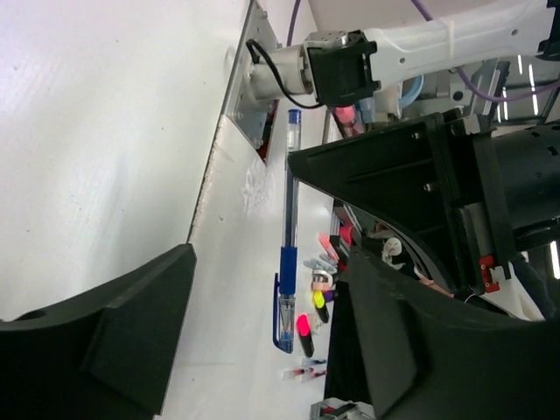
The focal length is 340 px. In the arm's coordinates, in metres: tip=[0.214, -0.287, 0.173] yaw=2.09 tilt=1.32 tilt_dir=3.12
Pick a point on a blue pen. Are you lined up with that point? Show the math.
Blue pen: pixel (284, 280)
Spot straight below the gripper: (39, 252)
Error right in the picture: about 0.060 m
Error up in the picture: about -0.018 m
Picture right, in the arm's axes = (cos(yaw), sin(yaw)) = (cos(2.09), sin(2.09)) = (-0.496, 0.868)
Picture up, in the arm's axes = (-sin(yaw), cos(yaw)) = (-0.868, -0.496)
Move = error right * picture right + error up * picture up = 0.060 * (-0.496, 0.868) + (-0.018) * (-0.868, -0.496) = (-0.014, 0.061) m
New position = tip + move = (0.214, -0.287) + (-0.014, 0.061) = (0.200, -0.226) m
Distance to move = sqrt((-0.014)^2 + 0.061^2) = 0.063 m
Lined up (within 0.02 m)? 0.063 >= 0.02, so no
